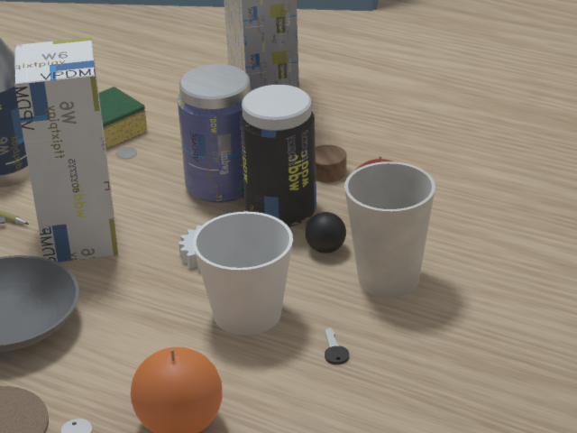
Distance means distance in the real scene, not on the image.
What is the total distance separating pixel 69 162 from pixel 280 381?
288mm

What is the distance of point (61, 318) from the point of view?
118.2 centimetres

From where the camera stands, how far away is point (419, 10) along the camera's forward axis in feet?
5.68

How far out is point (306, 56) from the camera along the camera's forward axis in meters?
1.64

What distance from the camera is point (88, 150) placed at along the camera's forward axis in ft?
4.06

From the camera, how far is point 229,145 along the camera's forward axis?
1335 millimetres

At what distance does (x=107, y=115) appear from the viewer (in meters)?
1.46

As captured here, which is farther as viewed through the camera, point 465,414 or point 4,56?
point 4,56

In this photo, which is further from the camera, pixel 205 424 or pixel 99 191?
pixel 99 191

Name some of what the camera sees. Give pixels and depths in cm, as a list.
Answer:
- jar [213,131]: 132.3 cm
- cylinder [330,163]: 139.0 cm

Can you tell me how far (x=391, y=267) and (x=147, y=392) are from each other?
273 millimetres

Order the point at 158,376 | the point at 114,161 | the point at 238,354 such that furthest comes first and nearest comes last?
the point at 114,161
the point at 238,354
the point at 158,376

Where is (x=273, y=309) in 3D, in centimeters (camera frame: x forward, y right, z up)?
(119.3, -1.3, -8.3)

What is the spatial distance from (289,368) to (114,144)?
424 millimetres

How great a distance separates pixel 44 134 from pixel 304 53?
50.2cm

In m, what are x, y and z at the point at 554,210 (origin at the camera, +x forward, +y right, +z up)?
(1.347, 0.266, 0.006)

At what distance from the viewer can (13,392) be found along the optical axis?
3.744 feet

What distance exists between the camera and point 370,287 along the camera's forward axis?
123.9 centimetres
